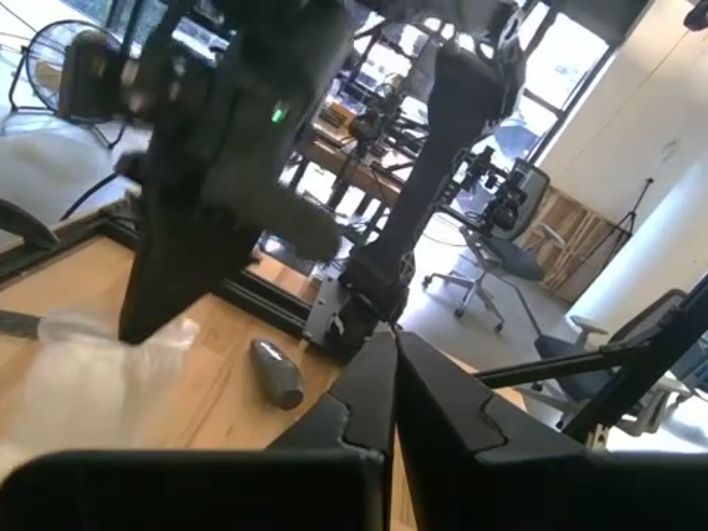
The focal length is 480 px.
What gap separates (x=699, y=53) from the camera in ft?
13.048

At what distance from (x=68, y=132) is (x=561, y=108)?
4.098 m

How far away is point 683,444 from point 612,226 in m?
2.128

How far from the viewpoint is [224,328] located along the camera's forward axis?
1.987ft

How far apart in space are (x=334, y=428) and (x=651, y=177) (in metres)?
5.244

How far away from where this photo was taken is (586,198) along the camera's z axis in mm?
4683

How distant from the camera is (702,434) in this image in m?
3.717

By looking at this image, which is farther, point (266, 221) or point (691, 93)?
point (691, 93)

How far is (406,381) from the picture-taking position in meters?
0.087

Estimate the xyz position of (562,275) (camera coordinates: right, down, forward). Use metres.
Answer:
(2.167, 0.100, 4.935)

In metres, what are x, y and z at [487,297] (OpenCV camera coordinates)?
(1.038, 0.247, 3.711)

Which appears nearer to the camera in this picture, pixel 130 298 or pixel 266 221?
pixel 266 221

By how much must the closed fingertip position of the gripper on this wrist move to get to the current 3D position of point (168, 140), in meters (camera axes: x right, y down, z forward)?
(-0.096, -0.078, 0.111)

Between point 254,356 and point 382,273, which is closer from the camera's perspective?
point 254,356

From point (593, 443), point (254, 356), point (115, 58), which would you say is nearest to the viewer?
point (115, 58)

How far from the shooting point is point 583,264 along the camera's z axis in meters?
4.844

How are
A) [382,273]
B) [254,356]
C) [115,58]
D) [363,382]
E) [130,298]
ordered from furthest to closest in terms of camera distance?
[382,273] → [254,356] → [130,298] → [115,58] → [363,382]

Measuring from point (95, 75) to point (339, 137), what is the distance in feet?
6.127

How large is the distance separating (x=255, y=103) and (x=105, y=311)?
388 mm

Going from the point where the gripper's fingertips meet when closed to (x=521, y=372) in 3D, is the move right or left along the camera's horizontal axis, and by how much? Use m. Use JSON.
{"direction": "right", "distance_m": 0.219}

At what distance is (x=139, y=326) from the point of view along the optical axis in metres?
0.238

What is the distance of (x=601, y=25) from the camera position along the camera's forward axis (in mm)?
4212

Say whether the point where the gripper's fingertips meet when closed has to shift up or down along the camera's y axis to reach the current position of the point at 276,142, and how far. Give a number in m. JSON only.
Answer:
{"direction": "up", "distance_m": 0.081}

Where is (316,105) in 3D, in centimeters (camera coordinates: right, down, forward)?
(-2.0, -8.5, 25.5)

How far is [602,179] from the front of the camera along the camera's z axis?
4.590m

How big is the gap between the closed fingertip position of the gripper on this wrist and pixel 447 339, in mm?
2997

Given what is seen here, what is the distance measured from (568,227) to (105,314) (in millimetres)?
4957
